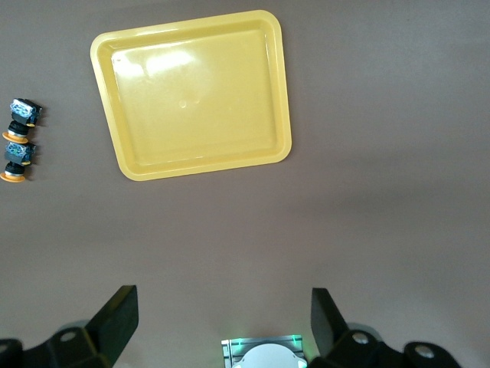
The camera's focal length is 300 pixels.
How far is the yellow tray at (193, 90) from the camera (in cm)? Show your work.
Physical size ≈ 33.7 cm
Opposite edges: (104, 109), (285, 83)
Size in the image = √((285 - 104)² + (109 - 83)²) = 183 px
Depth = focal length × physical size / size in the image = 300 × 33.7 / 183 = 55.2 cm
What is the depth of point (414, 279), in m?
0.676
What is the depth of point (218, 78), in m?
0.552
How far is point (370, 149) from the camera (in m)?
0.591
